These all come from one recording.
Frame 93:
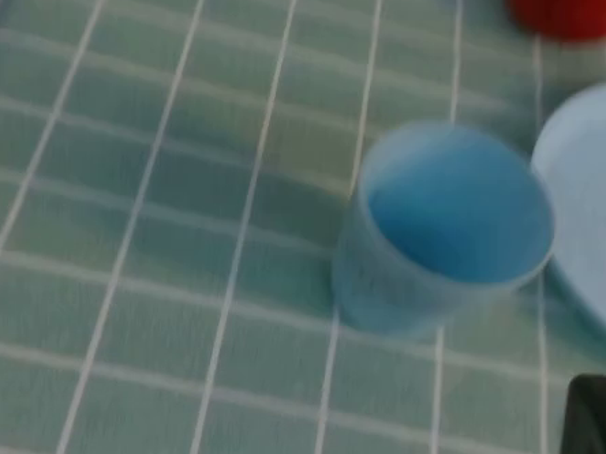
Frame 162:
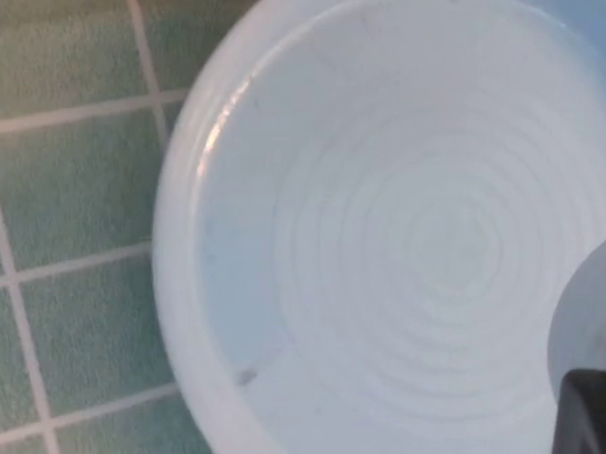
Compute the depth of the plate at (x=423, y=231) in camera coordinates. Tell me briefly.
28.3 centimeters.
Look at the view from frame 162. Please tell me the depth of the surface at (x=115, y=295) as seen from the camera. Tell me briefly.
The surface at (x=115, y=295) sits about 25.9 centimeters away.
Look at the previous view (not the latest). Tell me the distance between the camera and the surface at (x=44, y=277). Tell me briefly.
It's 36.3 centimeters away.
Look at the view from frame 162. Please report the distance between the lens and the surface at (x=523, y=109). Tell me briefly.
The camera is 29.5 centimeters from the surface at (x=523, y=109).
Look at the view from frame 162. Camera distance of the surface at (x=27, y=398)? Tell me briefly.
Depth: 25.0 centimeters.
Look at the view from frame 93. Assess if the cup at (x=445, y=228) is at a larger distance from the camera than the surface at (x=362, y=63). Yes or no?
No
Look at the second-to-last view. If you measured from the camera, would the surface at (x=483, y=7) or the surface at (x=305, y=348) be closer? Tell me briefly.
the surface at (x=305, y=348)
